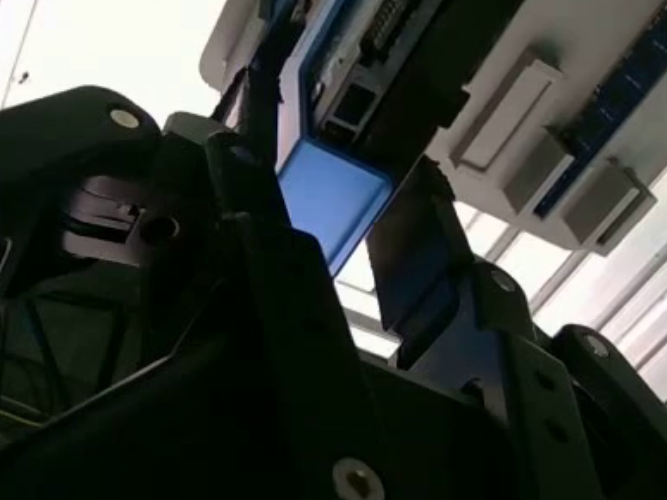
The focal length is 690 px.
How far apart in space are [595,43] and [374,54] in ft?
0.623

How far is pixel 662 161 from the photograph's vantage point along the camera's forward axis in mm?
320

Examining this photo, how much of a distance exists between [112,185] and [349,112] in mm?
51

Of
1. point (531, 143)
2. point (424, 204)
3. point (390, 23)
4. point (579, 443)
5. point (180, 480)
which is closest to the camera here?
point (180, 480)

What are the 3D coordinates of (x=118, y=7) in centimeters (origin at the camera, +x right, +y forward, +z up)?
(-8.8, 26.6, 9.9)

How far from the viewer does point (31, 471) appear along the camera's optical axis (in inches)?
2.46

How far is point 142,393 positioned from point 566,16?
25.4 centimetres

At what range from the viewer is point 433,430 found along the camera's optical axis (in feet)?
0.296

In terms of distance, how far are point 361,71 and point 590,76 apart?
19.6cm

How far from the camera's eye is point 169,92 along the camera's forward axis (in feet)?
0.947

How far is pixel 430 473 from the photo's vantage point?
0.084 meters

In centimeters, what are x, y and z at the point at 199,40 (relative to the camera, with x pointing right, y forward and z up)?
(-5.6, 27.6, 8.7)

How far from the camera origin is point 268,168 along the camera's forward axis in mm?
118

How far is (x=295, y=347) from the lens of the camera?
8.0 centimetres

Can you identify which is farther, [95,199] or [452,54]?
[452,54]

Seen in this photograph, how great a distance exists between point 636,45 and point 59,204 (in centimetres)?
25.7

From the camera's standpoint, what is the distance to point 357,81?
0.424 ft

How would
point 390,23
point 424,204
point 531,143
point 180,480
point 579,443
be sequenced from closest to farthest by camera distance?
point 180,480 → point 579,443 → point 390,23 → point 424,204 → point 531,143

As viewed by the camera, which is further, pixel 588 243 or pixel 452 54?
pixel 588 243

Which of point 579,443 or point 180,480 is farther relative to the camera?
point 579,443

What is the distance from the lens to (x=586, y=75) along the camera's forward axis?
289mm

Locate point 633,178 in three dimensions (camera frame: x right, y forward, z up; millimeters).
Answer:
(133, 309, 32)

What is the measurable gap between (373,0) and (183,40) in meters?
0.168
